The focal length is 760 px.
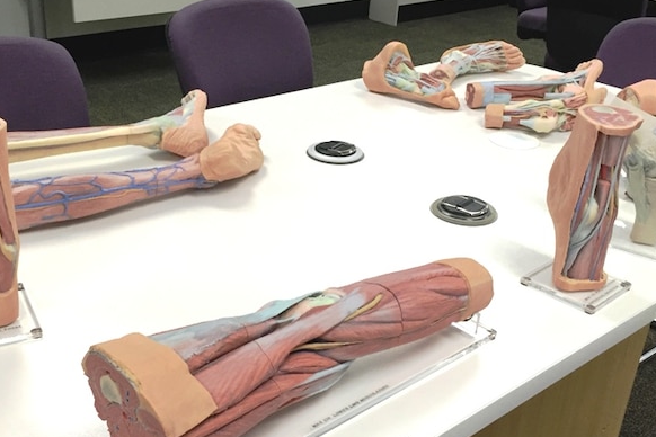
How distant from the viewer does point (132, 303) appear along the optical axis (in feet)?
3.21

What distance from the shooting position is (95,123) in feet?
11.0

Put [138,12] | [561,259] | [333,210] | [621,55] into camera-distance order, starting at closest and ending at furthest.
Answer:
[561,259] < [333,210] < [621,55] < [138,12]

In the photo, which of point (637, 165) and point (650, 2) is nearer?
point (637, 165)

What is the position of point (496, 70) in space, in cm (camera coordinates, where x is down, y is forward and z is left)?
(-38, 198, -43)

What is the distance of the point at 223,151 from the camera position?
4.12 feet

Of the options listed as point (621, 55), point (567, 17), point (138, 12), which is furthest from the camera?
point (138, 12)

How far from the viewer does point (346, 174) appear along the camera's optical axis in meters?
1.39

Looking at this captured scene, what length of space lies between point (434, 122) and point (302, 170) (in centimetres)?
41

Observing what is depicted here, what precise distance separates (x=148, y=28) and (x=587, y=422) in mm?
3507

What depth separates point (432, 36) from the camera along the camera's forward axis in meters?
5.11

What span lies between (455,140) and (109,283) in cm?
82

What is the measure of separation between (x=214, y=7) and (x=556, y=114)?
89 cm

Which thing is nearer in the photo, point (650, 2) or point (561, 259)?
point (561, 259)

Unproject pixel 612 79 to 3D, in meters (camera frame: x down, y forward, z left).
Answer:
(-0.37, 2.04, -0.75)

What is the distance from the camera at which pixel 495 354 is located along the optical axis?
0.93 m

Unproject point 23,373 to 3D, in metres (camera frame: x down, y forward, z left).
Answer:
(0.17, 0.84, 0.34)

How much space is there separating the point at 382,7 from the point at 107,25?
2003 millimetres

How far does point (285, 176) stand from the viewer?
4.47ft

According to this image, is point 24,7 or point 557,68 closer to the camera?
point 557,68

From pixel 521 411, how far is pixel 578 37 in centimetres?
196

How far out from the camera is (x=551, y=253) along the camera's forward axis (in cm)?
117

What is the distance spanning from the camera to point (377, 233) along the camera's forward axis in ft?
3.91
